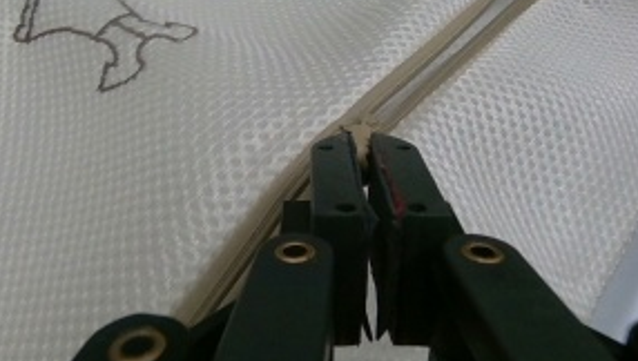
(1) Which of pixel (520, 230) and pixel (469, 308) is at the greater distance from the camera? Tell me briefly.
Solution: Pixel (520, 230), I'd say.
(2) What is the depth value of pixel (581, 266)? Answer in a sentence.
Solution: That's 17.4 centimetres.
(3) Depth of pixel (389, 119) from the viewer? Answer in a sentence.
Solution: The depth is 16.9 centimetres.
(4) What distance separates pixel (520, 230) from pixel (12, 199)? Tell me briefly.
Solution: Close to 19.7 centimetres.
